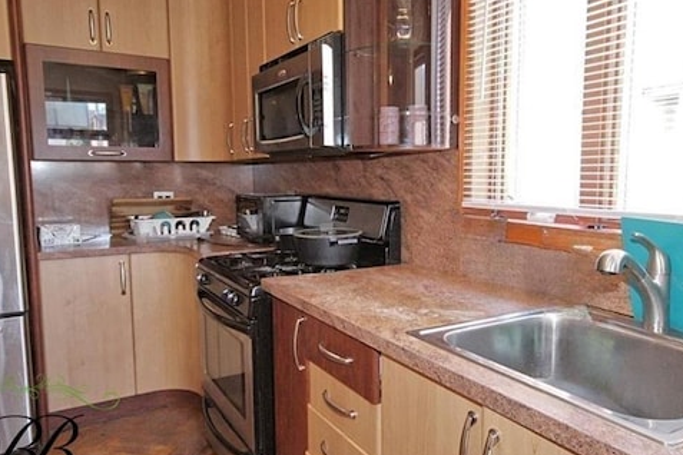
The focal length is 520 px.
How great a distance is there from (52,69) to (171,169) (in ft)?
2.79

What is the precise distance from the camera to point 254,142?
2.53 metres

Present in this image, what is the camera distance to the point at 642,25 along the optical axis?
1.21m

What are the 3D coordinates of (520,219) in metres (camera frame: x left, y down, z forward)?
(-0.55, -0.02, 1.58)

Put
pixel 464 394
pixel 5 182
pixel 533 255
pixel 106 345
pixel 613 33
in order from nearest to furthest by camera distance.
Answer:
1. pixel 464 394
2. pixel 613 33
3. pixel 533 255
4. pixel 5 182
5. pixel 106 345

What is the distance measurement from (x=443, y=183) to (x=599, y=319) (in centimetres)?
79

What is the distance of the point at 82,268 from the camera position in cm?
258

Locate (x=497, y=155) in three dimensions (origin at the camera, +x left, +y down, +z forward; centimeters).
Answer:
(-50, -23, 164)

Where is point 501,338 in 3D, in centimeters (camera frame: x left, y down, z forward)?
(-39, 27, 124)

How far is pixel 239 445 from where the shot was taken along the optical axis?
1893 millimetres

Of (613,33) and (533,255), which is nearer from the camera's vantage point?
(613,33)

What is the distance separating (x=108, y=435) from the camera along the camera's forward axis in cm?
254

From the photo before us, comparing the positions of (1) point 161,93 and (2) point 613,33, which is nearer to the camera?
(2) point 613,33

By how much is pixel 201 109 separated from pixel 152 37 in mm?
428

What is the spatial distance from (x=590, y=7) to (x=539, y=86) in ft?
0.80

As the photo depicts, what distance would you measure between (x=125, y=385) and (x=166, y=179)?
4.05 ft

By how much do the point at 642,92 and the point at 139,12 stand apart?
2487 mm

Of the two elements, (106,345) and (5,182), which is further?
(106,345)

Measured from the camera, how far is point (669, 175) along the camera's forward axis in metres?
1.17

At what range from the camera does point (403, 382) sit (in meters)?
1.11

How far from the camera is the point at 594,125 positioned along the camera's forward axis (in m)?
1.35

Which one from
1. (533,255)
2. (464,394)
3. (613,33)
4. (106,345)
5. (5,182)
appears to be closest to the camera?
(464,394)

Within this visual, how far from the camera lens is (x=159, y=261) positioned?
8.97 ft
